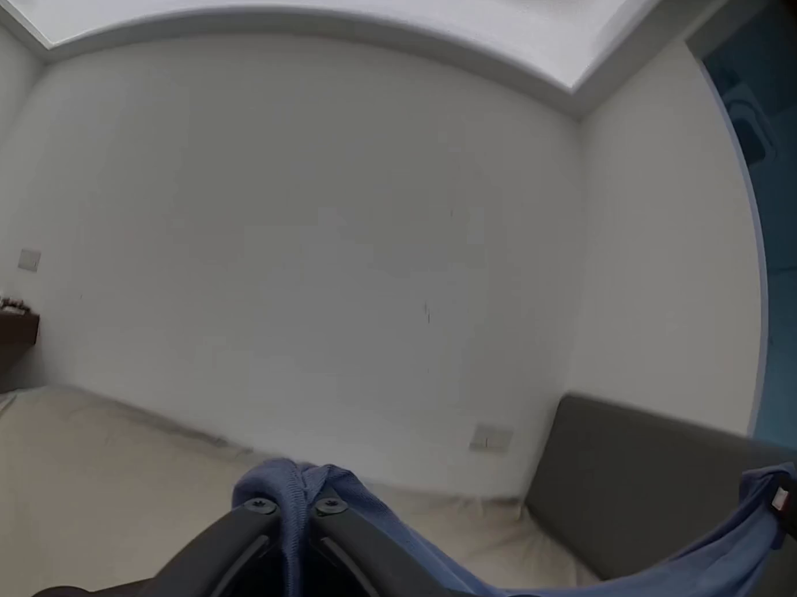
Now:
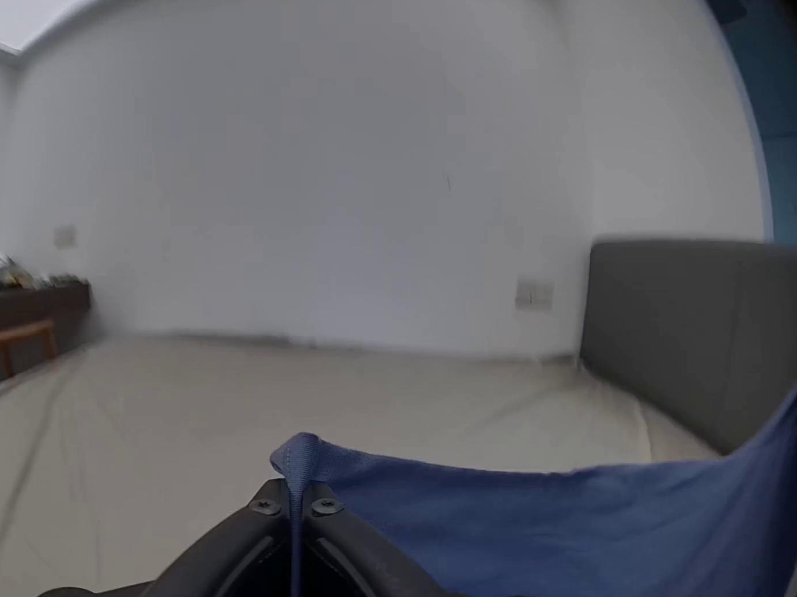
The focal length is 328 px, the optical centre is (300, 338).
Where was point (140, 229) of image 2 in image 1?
[101, 280]
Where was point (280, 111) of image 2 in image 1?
[272, 195]
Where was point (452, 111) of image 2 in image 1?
[451, 235]
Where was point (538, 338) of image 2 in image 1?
[485, 481]
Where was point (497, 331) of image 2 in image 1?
[444, 472]
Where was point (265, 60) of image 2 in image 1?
[273, 133]
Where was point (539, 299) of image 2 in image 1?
[495, 444]
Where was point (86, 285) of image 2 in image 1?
[36, 317]
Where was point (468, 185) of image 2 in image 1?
[449, 318]
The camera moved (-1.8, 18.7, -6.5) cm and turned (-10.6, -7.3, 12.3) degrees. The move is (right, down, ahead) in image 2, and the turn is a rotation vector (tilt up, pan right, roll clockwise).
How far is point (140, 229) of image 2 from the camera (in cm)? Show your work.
Match in image 1: (101, 280)
Lens distortion: too large to triangulate
Depth by eye ≈ 131.7 cm
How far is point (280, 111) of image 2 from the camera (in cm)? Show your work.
Match in image 1: (272, 195)
Lens distortion: too large to triangulate
Depth by eye ≈ 109.7 cm
